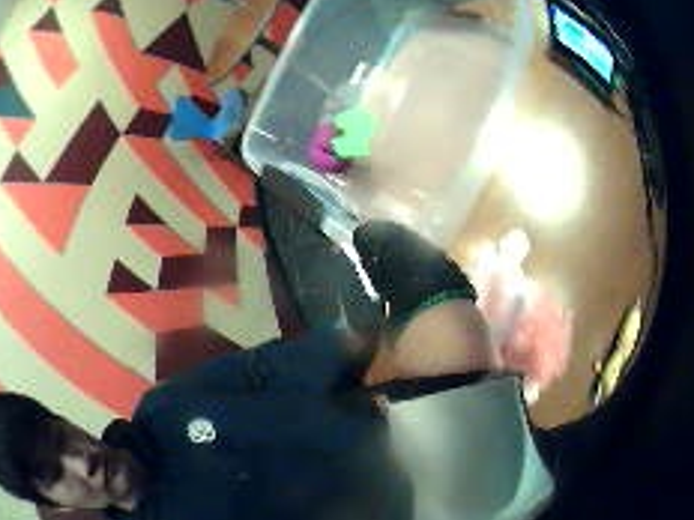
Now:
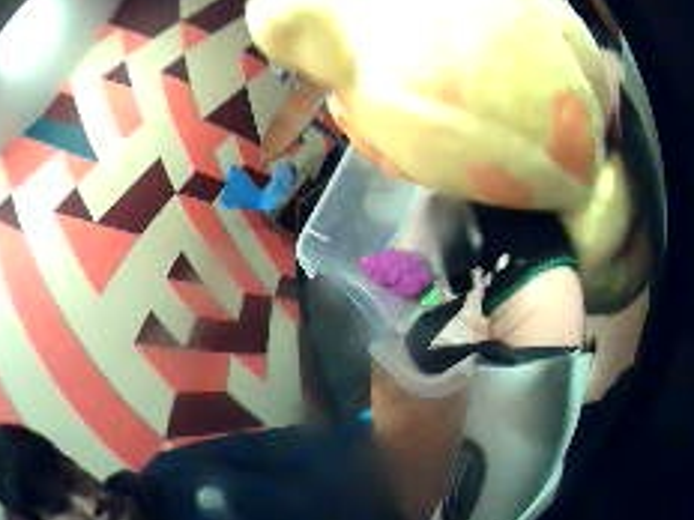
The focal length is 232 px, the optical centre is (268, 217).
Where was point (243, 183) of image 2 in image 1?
[192, 114]
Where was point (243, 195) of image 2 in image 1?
[193, 127]
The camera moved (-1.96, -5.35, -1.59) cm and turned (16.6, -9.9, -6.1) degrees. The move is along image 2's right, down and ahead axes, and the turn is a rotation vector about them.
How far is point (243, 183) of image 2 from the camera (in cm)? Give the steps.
In image 1: (192, 114)
Lens distortion: too large to triangulate
Depth ≈ 237.5 cm
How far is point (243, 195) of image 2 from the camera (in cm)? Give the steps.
In image 1: (193, 127)
Lens distortion: too large to triangulate
Depth ≈ 228.1 cm
